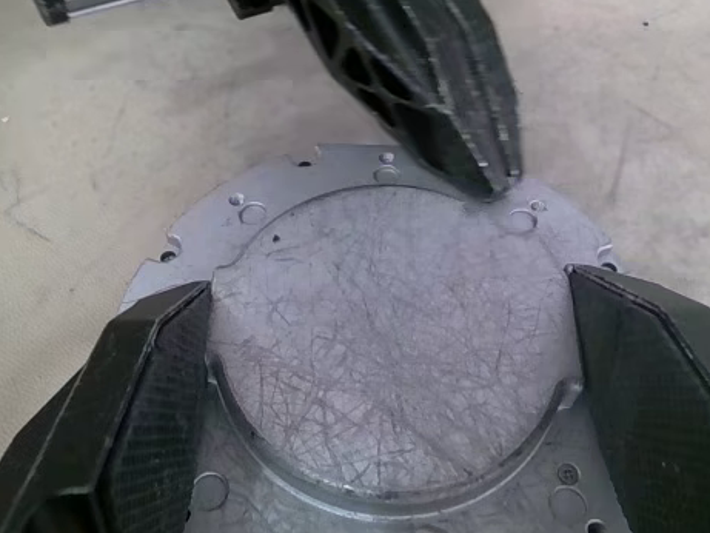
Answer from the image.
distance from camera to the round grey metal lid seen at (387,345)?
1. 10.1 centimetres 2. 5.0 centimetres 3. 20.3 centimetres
1
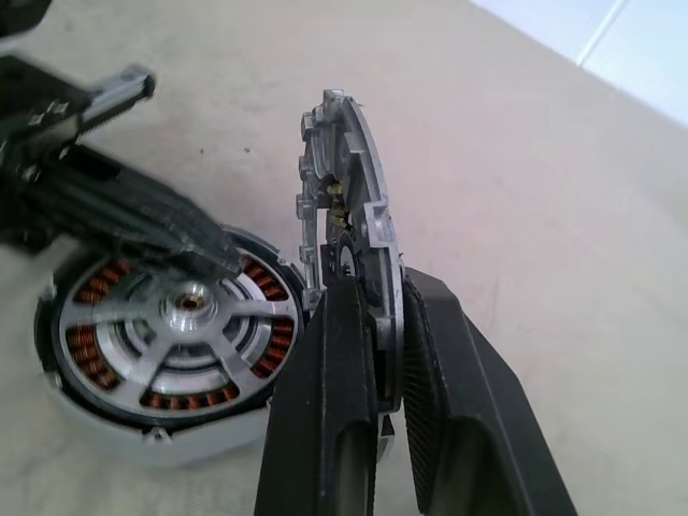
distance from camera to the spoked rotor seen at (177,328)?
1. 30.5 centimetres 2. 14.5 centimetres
2
